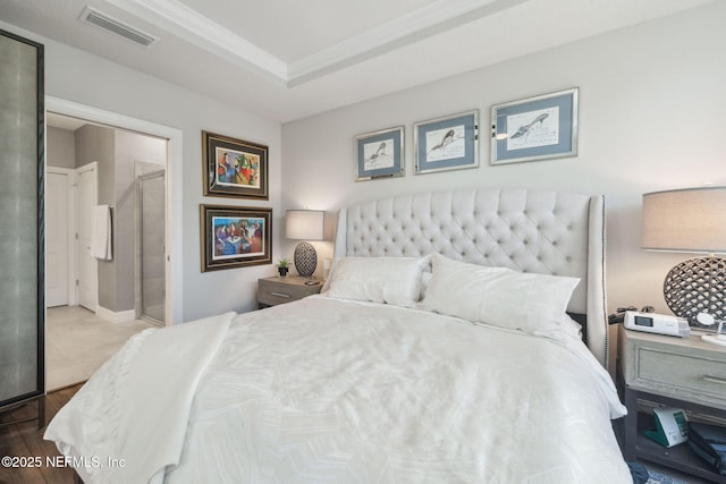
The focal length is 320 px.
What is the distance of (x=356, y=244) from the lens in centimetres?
311

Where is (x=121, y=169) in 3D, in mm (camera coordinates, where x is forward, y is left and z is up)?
(4227, 3138, 945)

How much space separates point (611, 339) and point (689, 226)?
0.94 metres

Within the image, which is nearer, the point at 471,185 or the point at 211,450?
the point at 211,450

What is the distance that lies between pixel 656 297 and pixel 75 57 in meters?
4.18

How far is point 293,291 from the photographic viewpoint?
3109 mm

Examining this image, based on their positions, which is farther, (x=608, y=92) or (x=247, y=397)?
(x=608, y=92)

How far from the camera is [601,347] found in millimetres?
1856

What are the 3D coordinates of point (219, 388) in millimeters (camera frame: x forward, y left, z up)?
(1063, 470, -479)

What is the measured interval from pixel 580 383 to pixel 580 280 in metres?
0.99

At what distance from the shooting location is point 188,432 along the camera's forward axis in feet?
3.16

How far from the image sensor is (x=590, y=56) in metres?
2.13

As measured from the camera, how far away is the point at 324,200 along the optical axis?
352 cm

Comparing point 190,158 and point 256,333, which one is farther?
point 190,158

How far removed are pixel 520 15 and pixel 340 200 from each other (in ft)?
6.85

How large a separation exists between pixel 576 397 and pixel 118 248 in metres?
5.04

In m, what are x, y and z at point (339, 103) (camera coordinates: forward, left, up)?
(3.28, 0.23, 1.40)

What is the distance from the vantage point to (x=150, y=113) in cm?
273

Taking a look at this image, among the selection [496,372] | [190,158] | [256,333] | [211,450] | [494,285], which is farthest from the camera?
[190,158]

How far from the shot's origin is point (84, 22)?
6.57 ft

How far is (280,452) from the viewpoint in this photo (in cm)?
83

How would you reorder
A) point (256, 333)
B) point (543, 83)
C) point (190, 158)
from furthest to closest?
point (190, 158) > point (543, 83) > point (256, 333)

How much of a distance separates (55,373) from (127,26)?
9.16 ft
